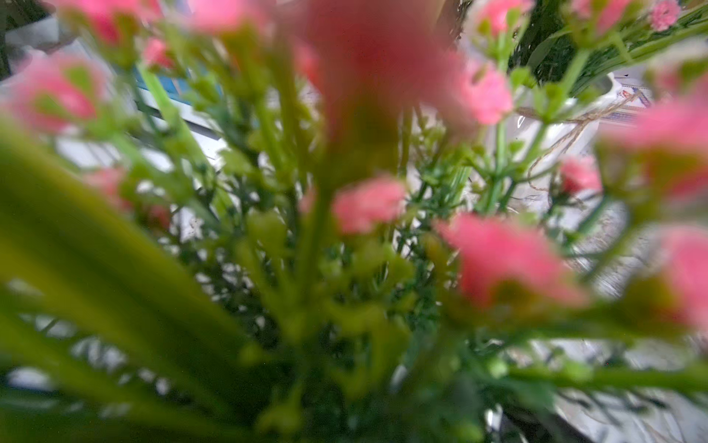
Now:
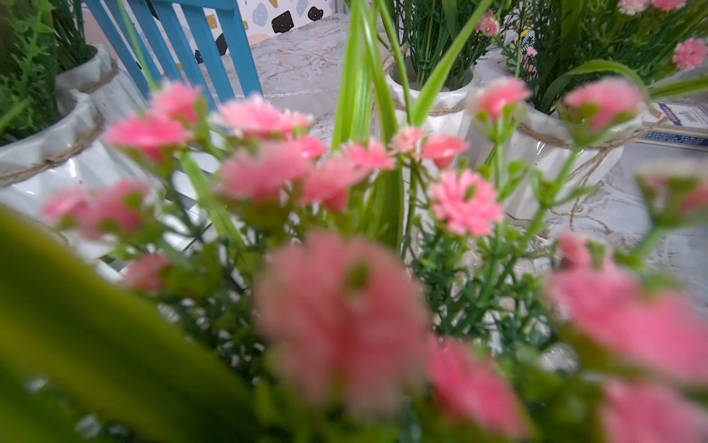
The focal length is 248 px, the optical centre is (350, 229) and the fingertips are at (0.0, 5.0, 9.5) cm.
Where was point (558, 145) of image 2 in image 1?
[537, 118]
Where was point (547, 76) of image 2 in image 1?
[529, 47]
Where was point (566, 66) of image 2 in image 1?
[547, 35]
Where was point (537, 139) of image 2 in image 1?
[518, 112]
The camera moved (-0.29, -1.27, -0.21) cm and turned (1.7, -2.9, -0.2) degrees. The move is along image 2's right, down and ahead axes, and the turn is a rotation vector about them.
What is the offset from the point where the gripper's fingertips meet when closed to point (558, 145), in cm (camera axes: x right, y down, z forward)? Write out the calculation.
Match in image 1: (537, 118)
Lens distortion: small, but non-square pixels can throw off triangulation
Estimated depth ≈ 16.7 cm
Right of the camera ≈ 14.0 cm
Down from the camera ≈ -5.3 cm
Offset = (right, down, depth) - fingertips = (14.0, -5.3, 16.7) - (0.0, 5.0, 9.5) = (14.0, -10.3, 7.2) cm
Is that point where the fingertips would close? no
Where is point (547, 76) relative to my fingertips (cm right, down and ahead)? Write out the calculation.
Match in image 1: (529, 47)
Lens distortion: small, but non-square pixels can throw off triangulation
Estimated depth ≈ 16.1 cm
Right of the camera ≈ 12.8 cm
Down from the camera ≈ -9.3 cm
Offset = (right, down, depth) - fingertips = (12.8, -9.3, 16.1) - (0.0, 5.0, 9.5) = (12.8, -14.3, 6.6) cm
Is that point where the fingertips would close? no
